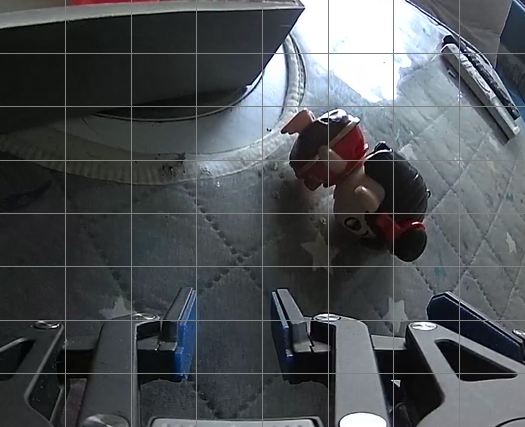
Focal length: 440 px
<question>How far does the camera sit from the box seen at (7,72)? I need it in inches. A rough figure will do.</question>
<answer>5 inches</answer>
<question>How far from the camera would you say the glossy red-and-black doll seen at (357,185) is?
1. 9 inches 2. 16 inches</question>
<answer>1. 9 inches</answer>
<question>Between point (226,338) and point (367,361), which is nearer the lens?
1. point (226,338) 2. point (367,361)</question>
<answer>2. point (367,361)</answer>
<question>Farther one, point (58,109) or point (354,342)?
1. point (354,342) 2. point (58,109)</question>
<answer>2. point (58,109)</answer>
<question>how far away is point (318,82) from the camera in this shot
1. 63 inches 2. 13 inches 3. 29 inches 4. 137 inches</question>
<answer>2. 13 inches</answer>
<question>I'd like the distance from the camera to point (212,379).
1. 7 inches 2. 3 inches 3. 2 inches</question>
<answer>1. 7 inches</answer>
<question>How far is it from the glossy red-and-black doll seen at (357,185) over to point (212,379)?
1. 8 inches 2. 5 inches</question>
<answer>2. 5 inches</answer>
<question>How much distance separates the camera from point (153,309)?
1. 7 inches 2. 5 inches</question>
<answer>1. 7 inches</answer>
